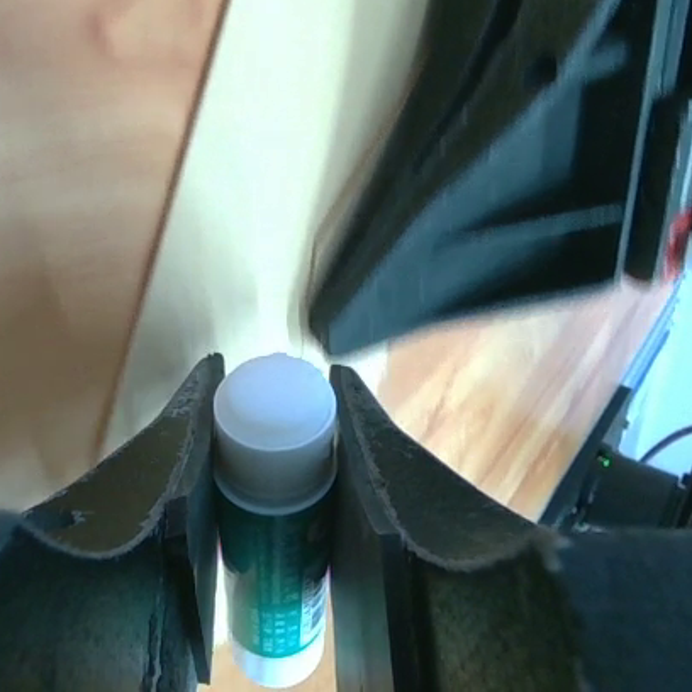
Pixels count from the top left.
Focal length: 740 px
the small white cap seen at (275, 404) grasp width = 16 millimeters
